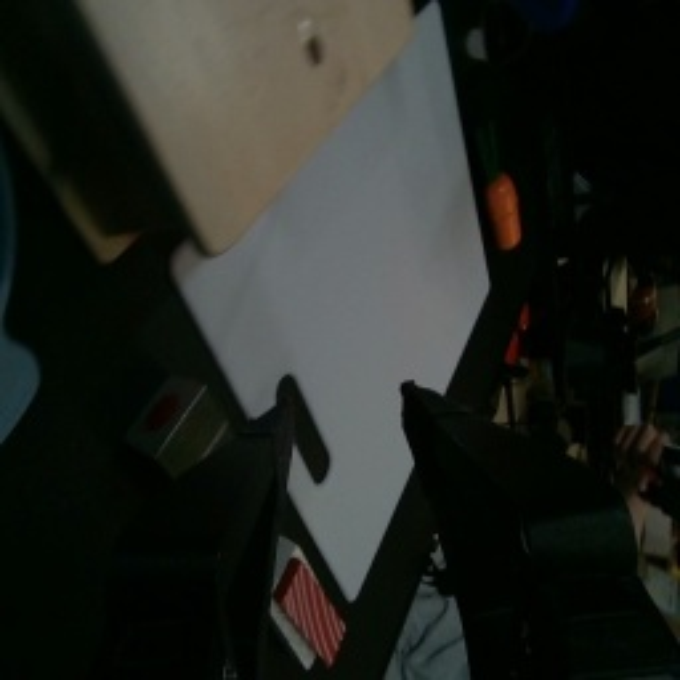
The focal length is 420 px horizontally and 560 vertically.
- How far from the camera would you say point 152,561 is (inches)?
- Around 2.7 in
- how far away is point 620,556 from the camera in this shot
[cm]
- Around 7.2 cm
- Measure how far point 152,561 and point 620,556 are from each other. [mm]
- Around 81 mm
